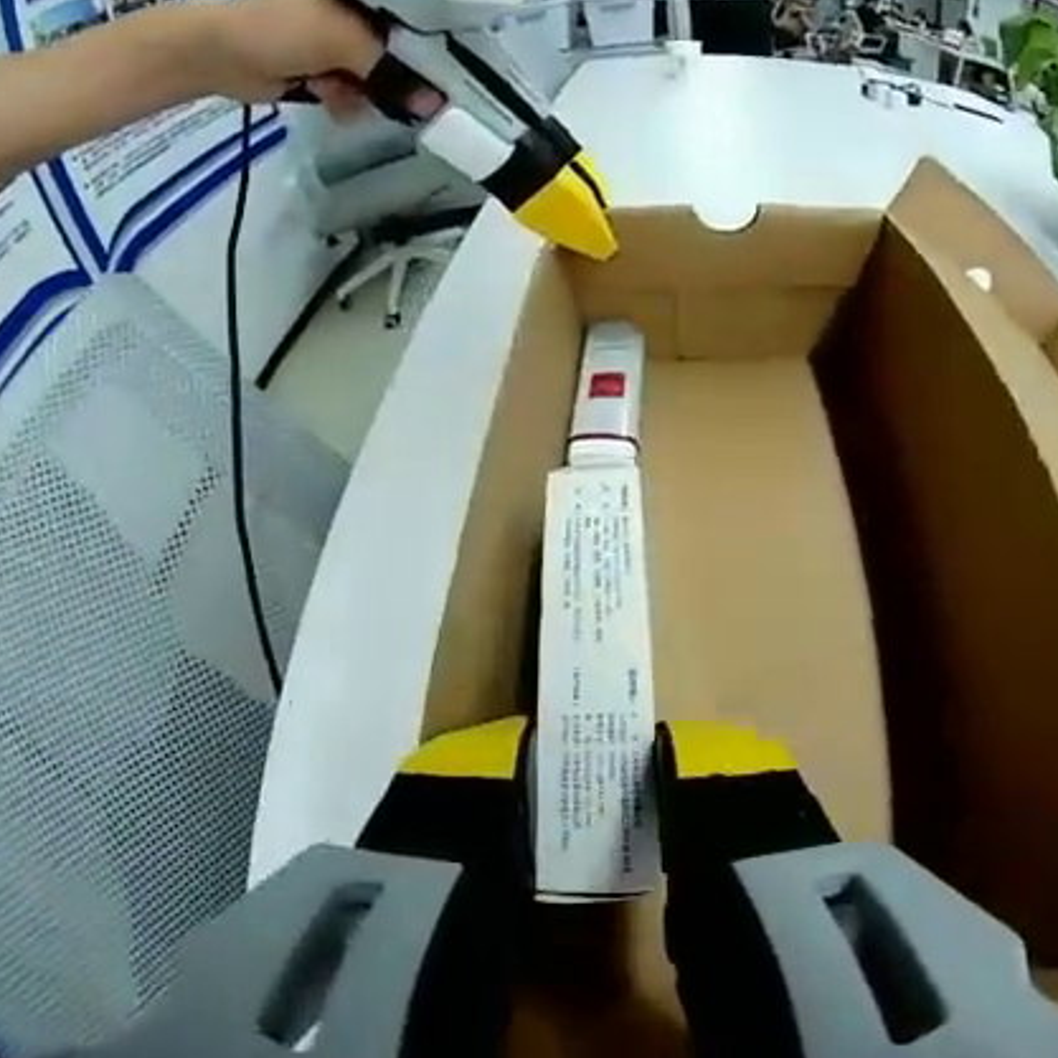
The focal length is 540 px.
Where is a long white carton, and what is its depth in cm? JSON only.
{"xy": [600, 622], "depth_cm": 12.7}
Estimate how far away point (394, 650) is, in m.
0.198
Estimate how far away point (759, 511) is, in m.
0.214
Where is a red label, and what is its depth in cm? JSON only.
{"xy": [607, 371], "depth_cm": 23.1}
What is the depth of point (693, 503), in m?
0.219
